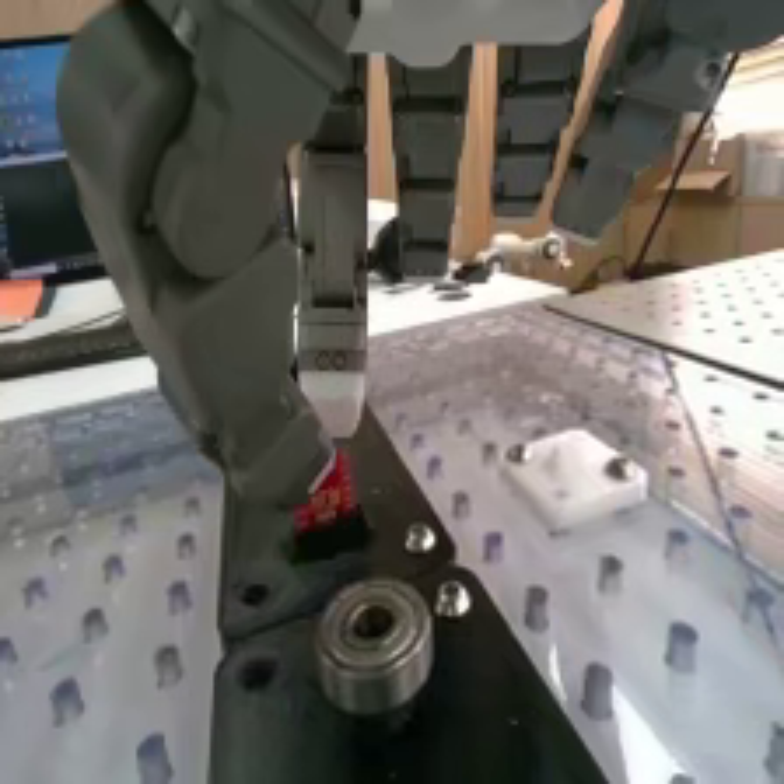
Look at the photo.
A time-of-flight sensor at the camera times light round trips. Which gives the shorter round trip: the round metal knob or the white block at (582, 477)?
the round metal knob

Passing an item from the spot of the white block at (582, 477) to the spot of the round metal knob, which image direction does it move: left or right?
left

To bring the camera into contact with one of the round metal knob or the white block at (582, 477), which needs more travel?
the white block

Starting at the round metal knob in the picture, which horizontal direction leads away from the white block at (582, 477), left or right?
left

